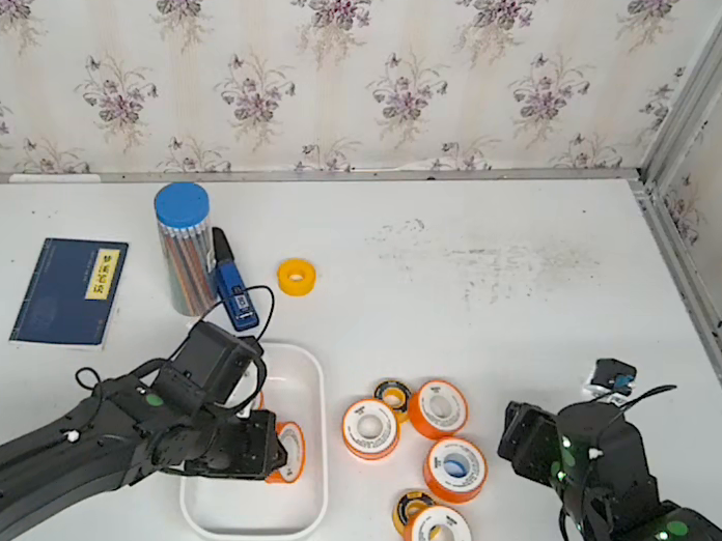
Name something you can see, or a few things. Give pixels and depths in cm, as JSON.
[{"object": "yellow tape roll", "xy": [297, 278], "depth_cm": 110.3}, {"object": "dark blue book", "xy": [75, 283], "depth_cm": 108.7}, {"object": "small yellow-black tape roll", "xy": [408, 506], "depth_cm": 87.4}, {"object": "blue-lidded pencil tube", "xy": [184, 209], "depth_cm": 93.5}]
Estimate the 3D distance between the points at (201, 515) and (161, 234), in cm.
33.9
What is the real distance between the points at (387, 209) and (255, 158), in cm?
23.2
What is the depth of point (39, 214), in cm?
119.5
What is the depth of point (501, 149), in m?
1.257
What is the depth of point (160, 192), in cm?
93.3
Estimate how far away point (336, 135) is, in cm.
123.0
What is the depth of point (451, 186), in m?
1.242
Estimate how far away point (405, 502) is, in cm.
87.6
